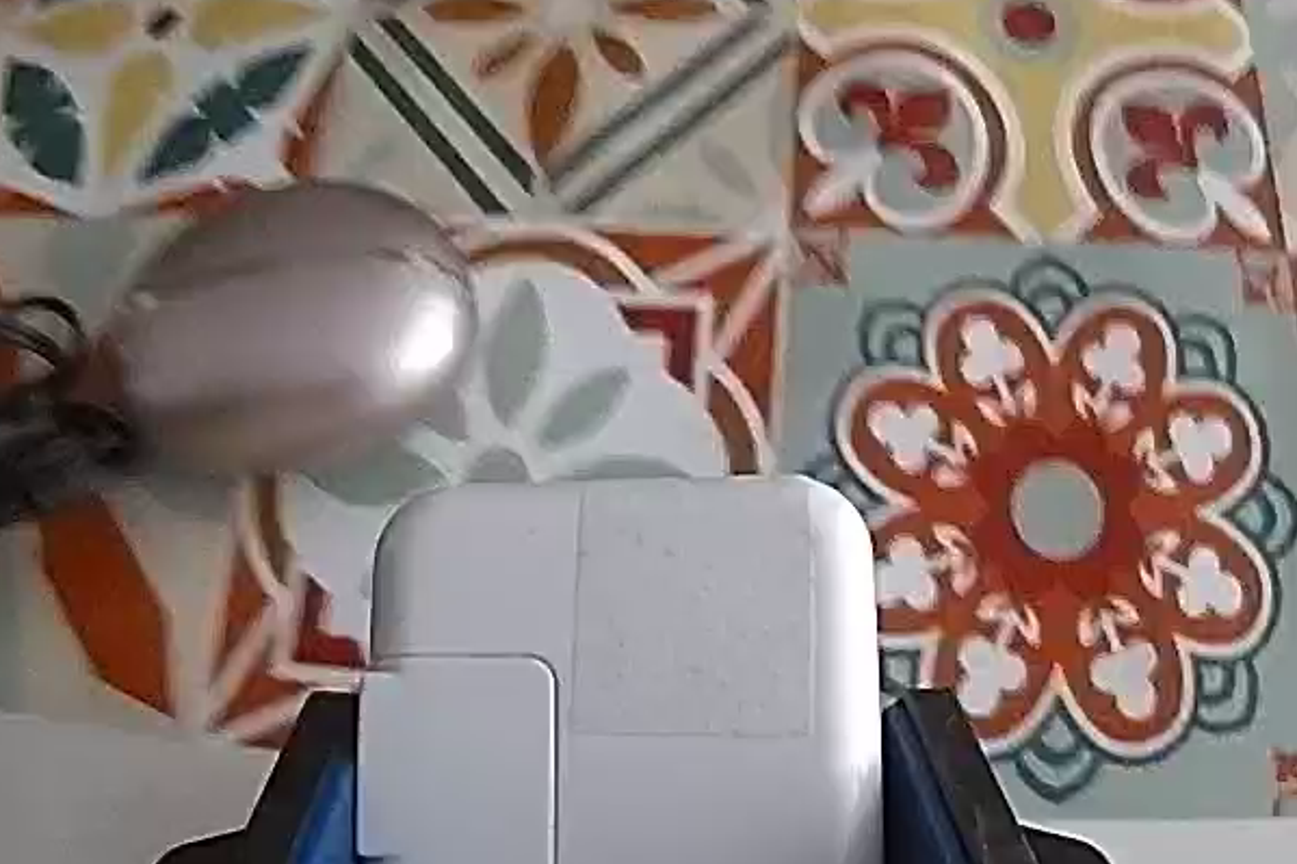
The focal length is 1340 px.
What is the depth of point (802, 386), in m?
0.221
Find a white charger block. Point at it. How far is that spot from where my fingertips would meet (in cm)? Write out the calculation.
Where the fingertips would meet: at (638, 752), depth: about 12.9 cm
White charger block: at (626, 696), depth: about 10.7 cm
Forward = object depth - fingertip depth = 10.7 - 12.9 = -2.2 cm
Right of the fingertips: about -0.1 cm
Down from the fingertips: about -1.1 cm
Straight-line distance = sqrt(forward^2 + right^2 + down^2) = sqrt((-2.2)^2 + (-0.1)^2 + (-1.1)^2) = 2.5 cm
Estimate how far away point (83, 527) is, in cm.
22.6
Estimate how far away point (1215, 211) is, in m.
0.226
